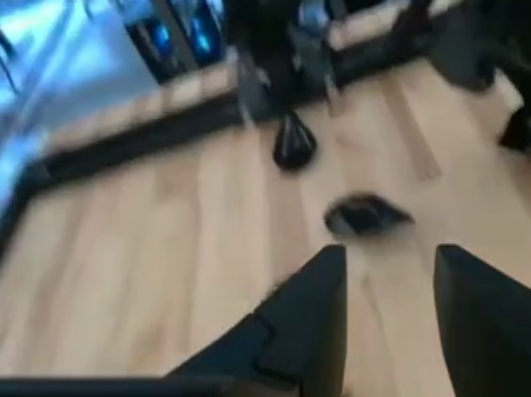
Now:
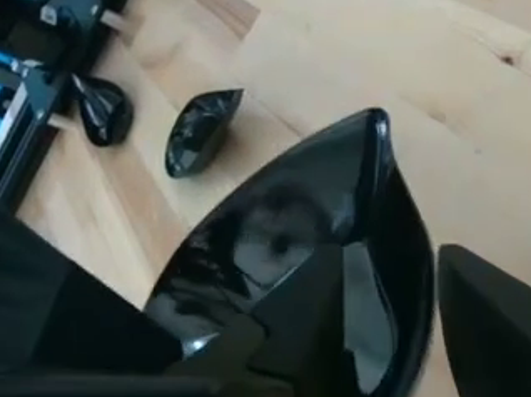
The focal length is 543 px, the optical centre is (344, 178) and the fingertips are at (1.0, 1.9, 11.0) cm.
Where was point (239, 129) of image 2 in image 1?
[390, 240]
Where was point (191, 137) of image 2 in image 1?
[351, 215]
